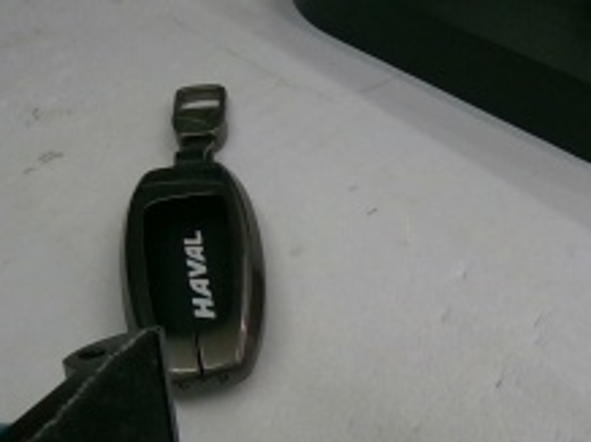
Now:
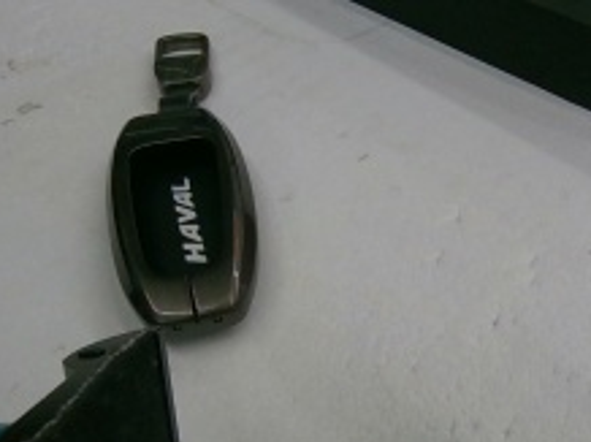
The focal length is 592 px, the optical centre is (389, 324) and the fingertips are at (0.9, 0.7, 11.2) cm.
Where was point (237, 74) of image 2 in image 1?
[252, 125]
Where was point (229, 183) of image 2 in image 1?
[239, 238]
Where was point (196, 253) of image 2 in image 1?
[205, 308]
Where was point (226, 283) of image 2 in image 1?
[233, 341]
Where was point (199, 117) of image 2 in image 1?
[213, 172]
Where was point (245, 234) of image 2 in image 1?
[253, 289]
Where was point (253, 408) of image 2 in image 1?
out of view
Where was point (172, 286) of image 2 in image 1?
[179, 343]
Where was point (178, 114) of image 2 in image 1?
[193, 168]
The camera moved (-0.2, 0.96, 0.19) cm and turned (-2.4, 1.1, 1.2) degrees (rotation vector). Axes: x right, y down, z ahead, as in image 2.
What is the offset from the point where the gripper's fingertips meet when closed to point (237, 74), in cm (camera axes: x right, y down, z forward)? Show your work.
Same point in image 1: (252, 125)
Lens distortion: small
Corrected for the turn = (252, 125) rotated by (2.4, -1.1, -1.2) degrees = (233, 99)
Parallax in y = 99 - 74 = 25 px
Pixels from centre = 99 - 324 = -225 px
Depth = (focal length * move down - pixels from centre * move ahead) / parallax = (592 * 0.96 - (-225) * 0.19) / 25 = (568.32 - (-42.75)) / 25 = 611.07 / 25 = 24.4 cm
Right of the camera = (x - centre x) * depth / focal length = (237 - 389) * 24.4 / 592 = -6.3 cm
Down from the camera = (y - centre y) * depth / focal length = (74 - 324) * 24.4 / 592 = -10.3 cm
Offset = (right, down, depth) - fingertips = (-6.3, -10.3, 24.4) - (0.9, 0.7, 11.2) = (-7.2, -11.0, 13.2) cm
Is that point where the fingertips would close? no
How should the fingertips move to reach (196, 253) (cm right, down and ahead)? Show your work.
Same point in image 1: (205, 308)
Lens distortion: small
Corrected for the turn = (205, 308) rotated by (2.4, -1.1, -1.2) degrees = (192, 287)
Parallax in y = 287 - 253 = 34 px
Pixels from centre = 287 - 324 = -37 px
Depth = (focal length * move down - pixels from centre * move ahead) / parallax = (592 * 0.96 - (-37) * 0.19) / 34 = (568.32 - (-7.03)) / 34 = 575.35 / 34 = 16.9 cm
Right of the camera = (x - centre x) * depth / focal length = (196 - 389) * 16.9 / 592 = -5.5 cm
Down from the camera = (y - centre y) * depth / focal length = (253 - 324) * 16.9 / 592 = -2.0 cm
Offset = (right, down, depth) - fingertips = (-5.5, -2.0, 16.9) - (0.9, 0.7, 11.2) = (-6.4, -2.7, 5.7) cm
Is that point where the fingertips would close? no
